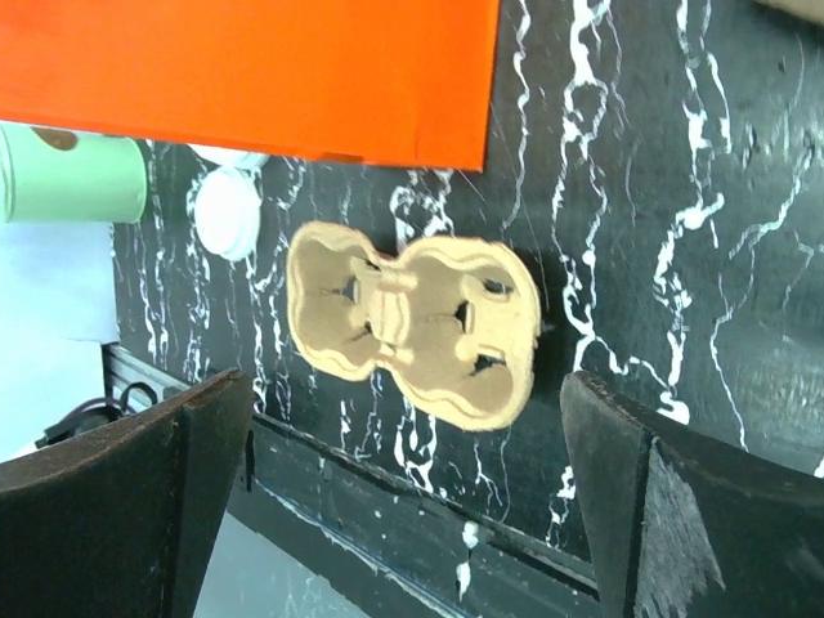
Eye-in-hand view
> Compute the depth of the white round lid @ (228, 198) in camera coordinates. No need to be exact.
Depth: 52 centimetres.
> What's the along-axis gap between the gripper tips and the orange paper bag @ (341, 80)? No need to be exact.
17 centimetres or so.
